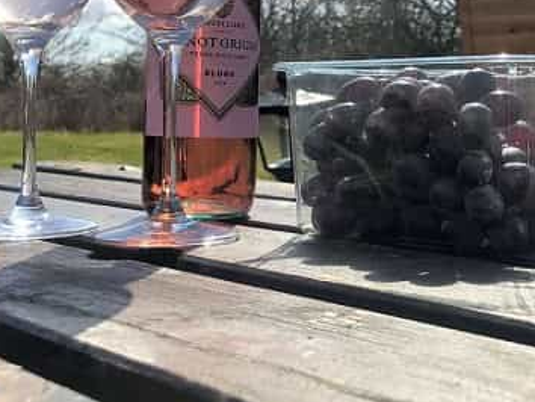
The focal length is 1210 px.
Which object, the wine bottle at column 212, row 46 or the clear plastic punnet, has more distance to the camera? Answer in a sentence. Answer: Of the wine bottle at column 212, row 46 and the clear plastic punnet, the one farther from the camera is the wine bottle.
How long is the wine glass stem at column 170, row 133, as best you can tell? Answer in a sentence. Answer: The maximum extent of the wine glass stem at column 170, row 133 is roughly 10.3 cm.
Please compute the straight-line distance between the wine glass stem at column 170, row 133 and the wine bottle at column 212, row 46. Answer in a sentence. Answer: Taking depth into account, the wine glass stem at column 170, row 133 and the wine bottle at column 212, row 46 are 10.6 cm apart.
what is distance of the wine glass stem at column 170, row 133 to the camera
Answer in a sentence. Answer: The wine glass stem at column 170, row 133 lies at roughly 67.6 cm from the camera.
